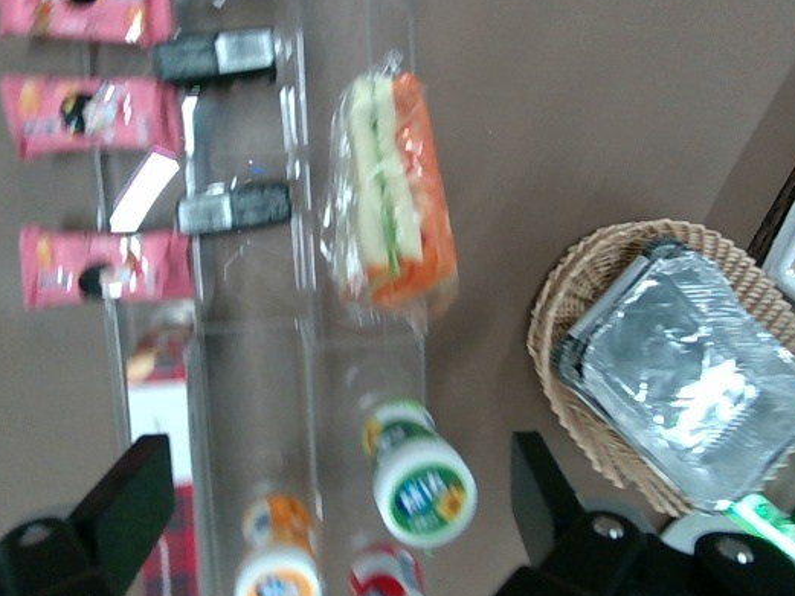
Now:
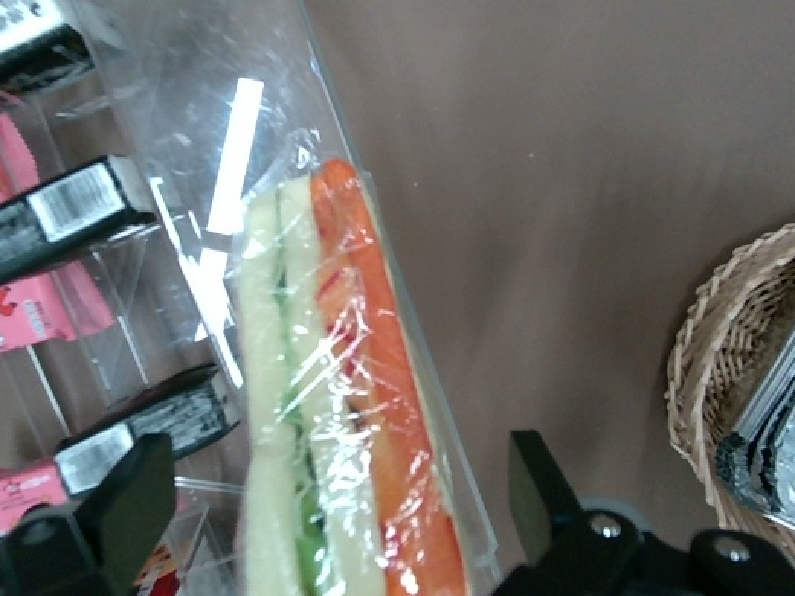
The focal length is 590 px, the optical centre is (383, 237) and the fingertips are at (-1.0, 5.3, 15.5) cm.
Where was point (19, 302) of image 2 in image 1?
[134, 116]
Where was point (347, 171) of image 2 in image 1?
[415, 80]
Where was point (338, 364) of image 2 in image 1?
[404, 166]
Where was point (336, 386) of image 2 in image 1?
[403, 172]
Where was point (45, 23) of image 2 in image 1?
out of view
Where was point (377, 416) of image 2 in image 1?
[423, 190]
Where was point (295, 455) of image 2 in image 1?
[381, 193]
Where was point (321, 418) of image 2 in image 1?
[395, 182]
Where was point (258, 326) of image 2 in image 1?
[361, 140]
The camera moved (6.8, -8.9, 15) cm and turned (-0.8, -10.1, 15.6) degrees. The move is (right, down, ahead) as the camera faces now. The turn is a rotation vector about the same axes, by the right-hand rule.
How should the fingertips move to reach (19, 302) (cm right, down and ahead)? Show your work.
Same point in image 1: (134, 116)
Lens distortion: small
Without the rotation = (134, 116) rotated by (0.8, 10.1, -15.6) degrees = (225, 169)
Disparity in x = 225 - 19 = 206 px
Pixels from centre = 225 - 383 = -158 px
Depth = (focal length * move right - pixels from centre * move ahead) / disparity = (590 * 6.8 - (-158) * 15) / 206 = (4012 - (-2370)) / 206 = 6382 / 206 = 31.0 cm
Right of the camera ~ -19.4 cm
Down from the camera ~ 3.5 cm
From the fingertips = (right, down, depth) - fingertips = (-19.4, 3.5, 31.0) - (-1.0, 5.3, 15.5) = (-18.4, -1.8, 15.5) cm
Between the fingers? no
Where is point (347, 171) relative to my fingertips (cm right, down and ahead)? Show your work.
Same point in image 1: (415, 80)
Lens distortion: small
Without the rotation = (415, 80) rotated by (0.8, 10.1, -15.6) degrees = (474, 51)
Disparity in x = 474 - 347 = 127 px
Pixels from centre = 474 - 383 = 91 px
Depth = (focal length * move right - pixels from centre * move ahead) / disparity = (590 * 6.8 - 91 * 15) / 127 = (4012 - 1365) / 127 = 2647 / 127 = 20.8 cm
Right of the camera = (x - centre x) * depth / focal length = (347 - 383) * 20.8 / 590 = -1.3 cm
Down from the camera = (y - centre y) * depth / focal length = (171 - 237) * 20.8 / 590 = -2.3 cm
From the fingertips = (right, down, depth) - fingertips = (-1.3, -2.3, 20.8) - (-1.0, 5.3, 15.5) = (-0.3, -7.6, 5.3) cm
Between the fingers? no
